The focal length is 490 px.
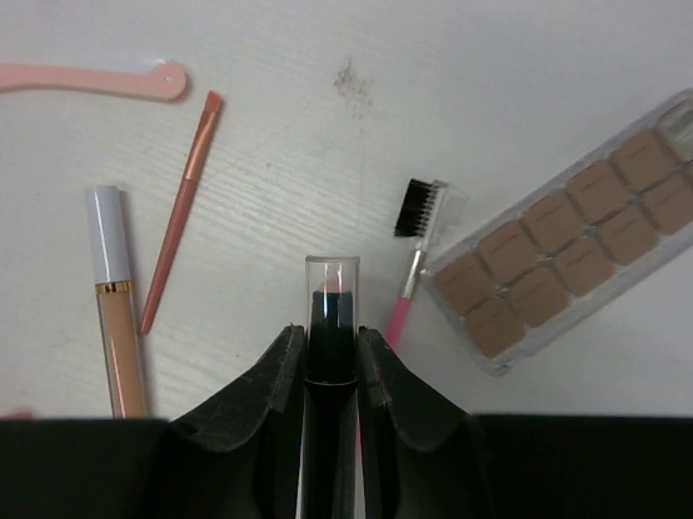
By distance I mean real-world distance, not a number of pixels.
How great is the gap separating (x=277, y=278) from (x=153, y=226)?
5.6 centimetres

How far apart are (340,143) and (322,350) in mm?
97

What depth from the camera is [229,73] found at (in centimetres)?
20.3

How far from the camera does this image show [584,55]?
20.4 cm

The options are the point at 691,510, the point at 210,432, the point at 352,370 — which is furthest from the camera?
the point at 352,370

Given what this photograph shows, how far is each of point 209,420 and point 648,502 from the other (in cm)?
6.3

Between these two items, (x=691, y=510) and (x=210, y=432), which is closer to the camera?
(x=691, y=510)

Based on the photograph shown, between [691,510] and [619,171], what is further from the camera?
[619,171]

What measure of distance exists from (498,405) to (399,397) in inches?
5.03

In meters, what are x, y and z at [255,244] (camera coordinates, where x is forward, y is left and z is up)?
(0.202, 0.037, 0.006)

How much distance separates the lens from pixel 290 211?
7.96 inches

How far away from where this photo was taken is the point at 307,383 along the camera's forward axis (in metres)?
0.141

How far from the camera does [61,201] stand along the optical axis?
0.202m

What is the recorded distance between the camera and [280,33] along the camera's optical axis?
204 millimetres

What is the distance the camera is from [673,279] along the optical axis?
202 millimetres

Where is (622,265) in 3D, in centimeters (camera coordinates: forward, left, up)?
(19.4, -10.7, -0.2)

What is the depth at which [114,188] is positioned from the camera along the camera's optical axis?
19.8 cm
